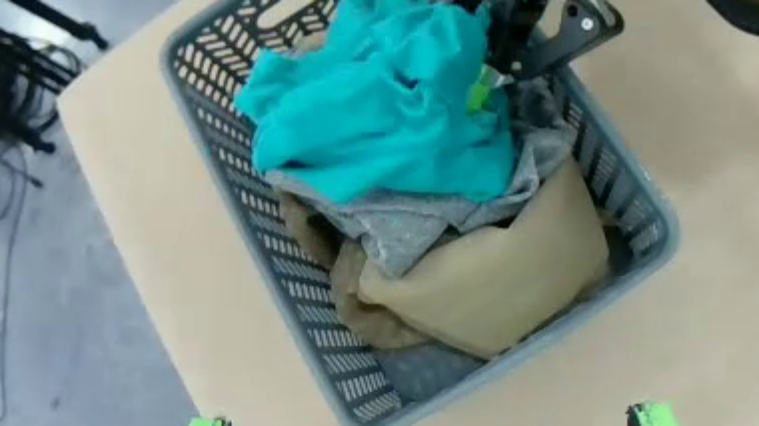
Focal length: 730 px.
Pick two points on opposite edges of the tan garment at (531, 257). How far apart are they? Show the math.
True size ≈ 13.7 cm
Edge pixels: (409, 321), (600, 222)
Size in pixels = sqrt((600 - 409)^2 + (321 - 222)^2) = 215 px
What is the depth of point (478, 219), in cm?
41.2
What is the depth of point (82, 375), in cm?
148.6
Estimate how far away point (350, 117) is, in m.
0.36
